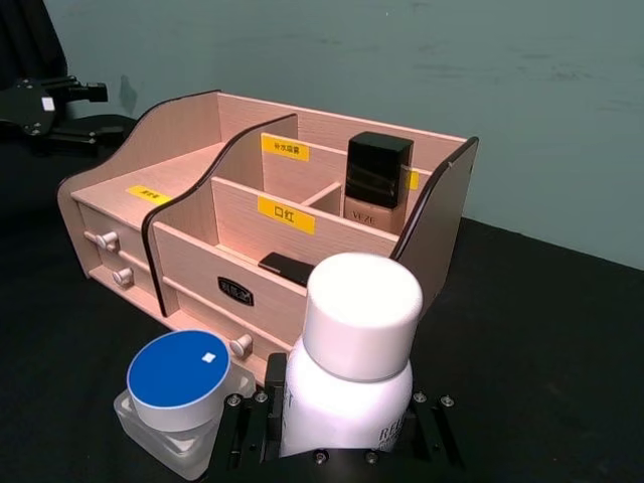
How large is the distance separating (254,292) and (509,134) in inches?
13.34

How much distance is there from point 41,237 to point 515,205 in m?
0.524

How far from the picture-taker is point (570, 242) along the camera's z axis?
0.432 m

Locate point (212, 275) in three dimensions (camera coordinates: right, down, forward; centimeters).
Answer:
(-6.9, 2.2, 25.5)

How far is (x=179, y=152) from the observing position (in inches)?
15.84

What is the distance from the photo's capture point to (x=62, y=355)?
284 mm

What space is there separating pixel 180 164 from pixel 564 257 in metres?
0.398

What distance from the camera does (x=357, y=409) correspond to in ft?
0.372

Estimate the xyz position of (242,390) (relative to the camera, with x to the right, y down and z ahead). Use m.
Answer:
(-0.044, 0.084, 0.223)

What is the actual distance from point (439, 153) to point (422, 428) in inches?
9.06

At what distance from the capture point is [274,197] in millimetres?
276

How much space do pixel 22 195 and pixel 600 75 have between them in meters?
0.658

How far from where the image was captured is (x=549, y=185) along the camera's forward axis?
1.382 feet

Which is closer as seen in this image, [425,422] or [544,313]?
[425,422]

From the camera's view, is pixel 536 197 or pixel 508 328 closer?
pixel 508 328

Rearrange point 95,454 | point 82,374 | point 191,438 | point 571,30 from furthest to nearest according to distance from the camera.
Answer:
point 571,30 > point 82,374 > point 95,454 > point 191,438

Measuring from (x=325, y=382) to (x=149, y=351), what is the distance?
0.144 metres

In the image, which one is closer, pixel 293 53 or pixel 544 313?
pixel 544 313

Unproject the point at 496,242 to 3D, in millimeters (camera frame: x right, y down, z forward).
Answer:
(192, 0, 429)

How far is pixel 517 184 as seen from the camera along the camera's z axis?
44.0 centimetres

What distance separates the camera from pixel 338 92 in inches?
20.54

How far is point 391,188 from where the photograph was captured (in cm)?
25.5

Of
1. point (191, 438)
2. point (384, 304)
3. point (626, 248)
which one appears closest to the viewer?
point (384, 304)
